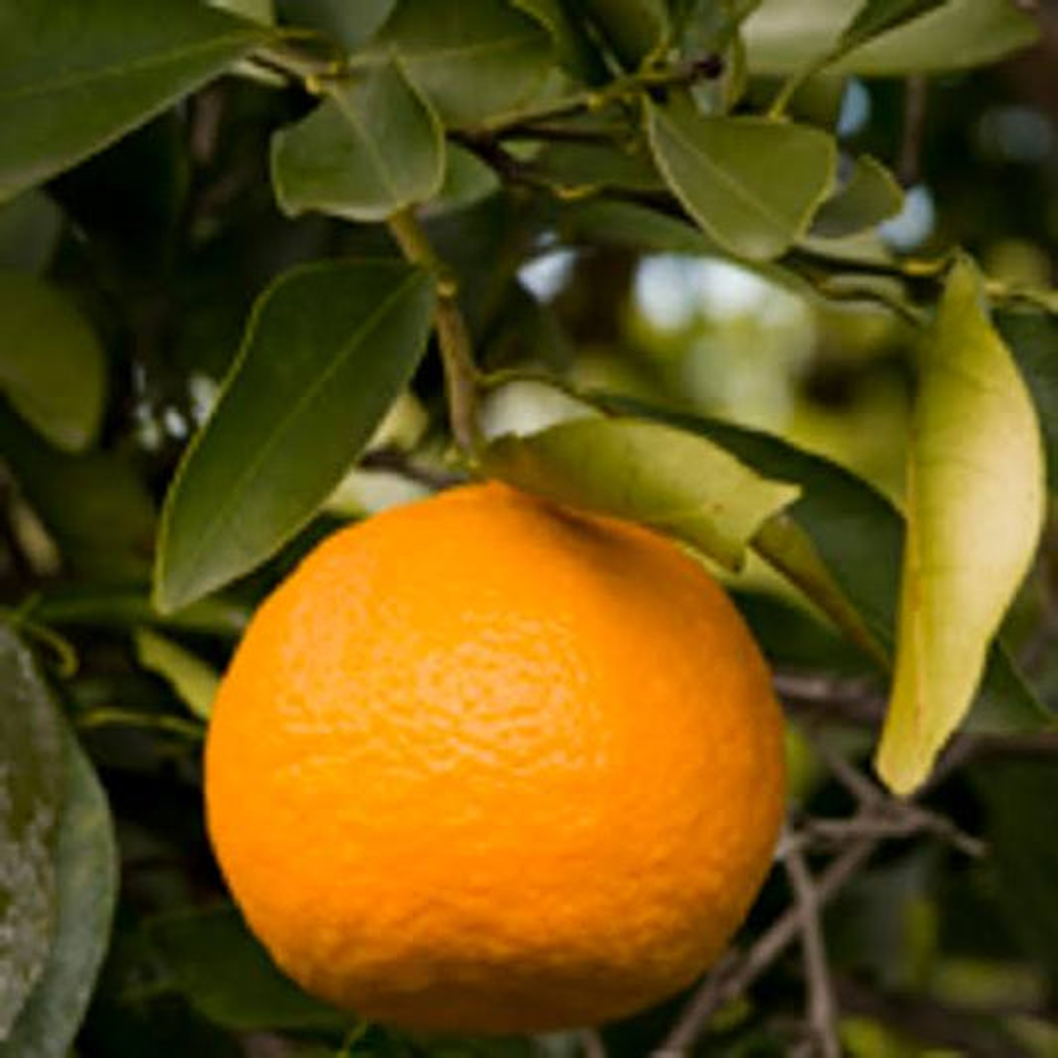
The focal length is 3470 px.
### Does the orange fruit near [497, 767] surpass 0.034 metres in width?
Yes

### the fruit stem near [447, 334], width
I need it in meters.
Approximately 0.004 metres

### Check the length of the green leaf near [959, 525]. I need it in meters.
Approximately 0.062 metres

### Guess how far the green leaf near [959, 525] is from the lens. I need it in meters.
Approximately 0.412 metres

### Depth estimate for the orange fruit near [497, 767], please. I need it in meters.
Approximately 0.422 metres

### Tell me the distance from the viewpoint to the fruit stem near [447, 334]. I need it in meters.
Approximately 0.465 metres

